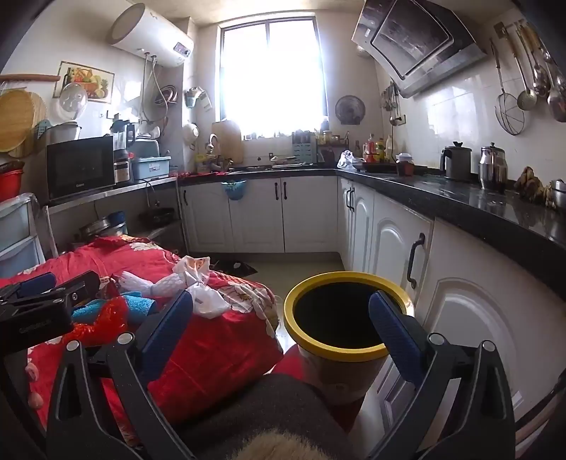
The black counter at (460, 201) appears at a camera distance of 21.6 cm.
Out of the spot at (391, 85) and the bin at (339, 314), the one further from the camera is the spot at (391, 85).
The camera sees the spot at (225, 111) at a depth of 200.5 cm.
Out of the spot at (185, 315) and the spot at (156, 115), the one further from the camera is the spot at (156, 115).
The spot at (343, 328) appears at a camera distance of 54.0 cm.
From the viewpoint of this photo, the spot at (357, 235) is 102.0 cm away.
From where the picture was taken, the spot at (298, 257) is about 171.9 cm away.
